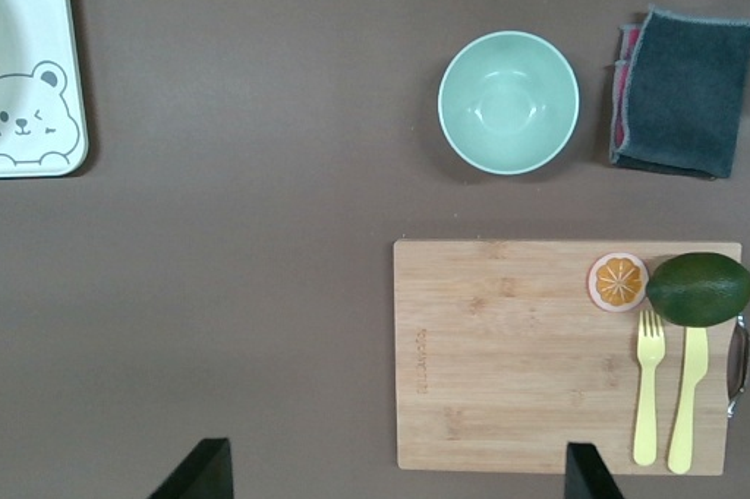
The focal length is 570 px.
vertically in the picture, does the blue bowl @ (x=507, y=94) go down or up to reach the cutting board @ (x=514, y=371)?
Down
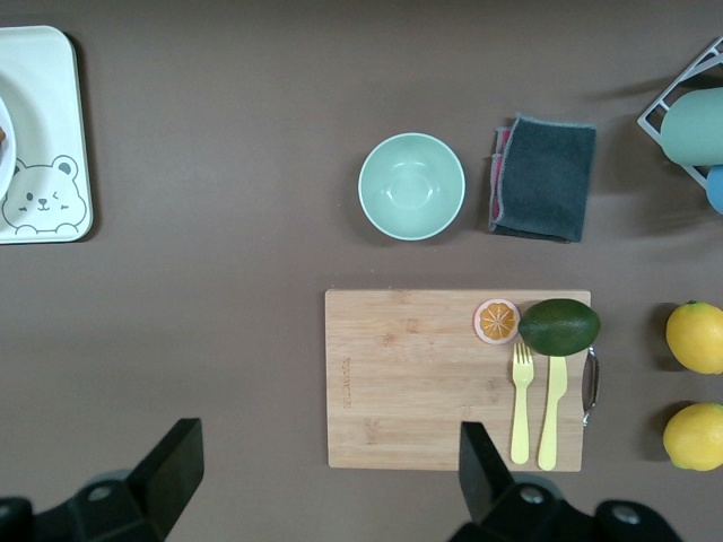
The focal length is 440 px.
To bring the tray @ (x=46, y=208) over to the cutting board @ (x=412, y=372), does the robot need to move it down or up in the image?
Down
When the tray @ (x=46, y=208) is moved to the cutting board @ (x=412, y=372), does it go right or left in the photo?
Right
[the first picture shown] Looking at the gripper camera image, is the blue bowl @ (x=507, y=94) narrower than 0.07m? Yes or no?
No
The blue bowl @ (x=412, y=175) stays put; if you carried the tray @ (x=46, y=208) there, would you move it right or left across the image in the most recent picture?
Right
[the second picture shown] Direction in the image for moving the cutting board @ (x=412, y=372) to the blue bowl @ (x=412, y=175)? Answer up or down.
Up
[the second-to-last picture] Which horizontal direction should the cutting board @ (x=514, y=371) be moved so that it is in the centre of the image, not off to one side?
Left
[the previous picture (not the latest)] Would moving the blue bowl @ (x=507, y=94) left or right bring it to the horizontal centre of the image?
Left
